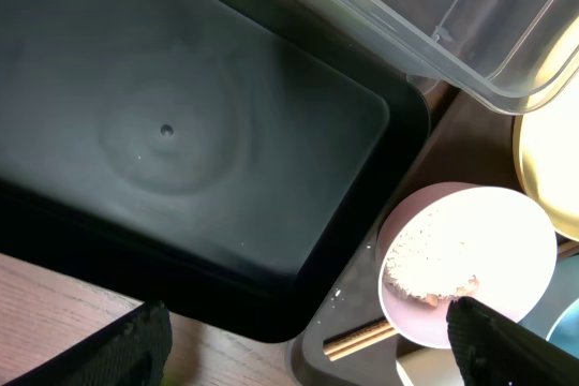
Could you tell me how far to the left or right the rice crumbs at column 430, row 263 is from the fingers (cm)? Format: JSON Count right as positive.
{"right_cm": 9.1}
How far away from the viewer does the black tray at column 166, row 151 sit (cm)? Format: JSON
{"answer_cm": 22.3}
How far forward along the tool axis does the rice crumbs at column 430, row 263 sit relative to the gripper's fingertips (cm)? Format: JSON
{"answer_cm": 13.7}
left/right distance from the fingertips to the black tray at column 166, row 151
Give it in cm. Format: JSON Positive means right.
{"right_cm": -9.0}
